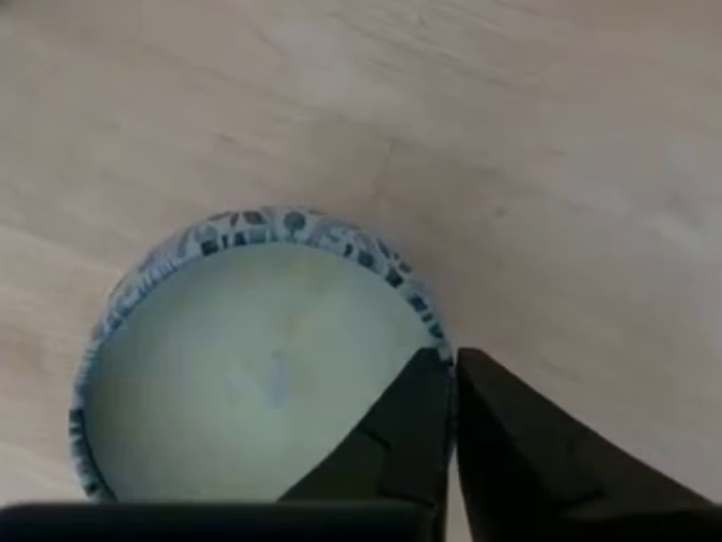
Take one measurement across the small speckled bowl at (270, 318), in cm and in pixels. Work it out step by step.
Physical span ≈ 6.0 cm
Edge pixels: (80, 478), (383, 242)
Span in pixels = √((383 − 80)² + (478 − 242)²) = 384 px
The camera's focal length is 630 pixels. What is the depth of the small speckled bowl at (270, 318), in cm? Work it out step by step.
Depth = focal length × physical span ÷ span in pixels = 630 × 6.0 ÷ 384 = 9.8 cm
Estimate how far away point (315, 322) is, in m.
0.100
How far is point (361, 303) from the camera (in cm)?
10.0
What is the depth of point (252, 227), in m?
0.097
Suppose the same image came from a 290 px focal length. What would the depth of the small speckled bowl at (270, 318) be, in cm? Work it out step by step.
Depth = focal length × physical span ÷ span in pixels = 290 × 6.0 ÷ 384 = 4.5 cm
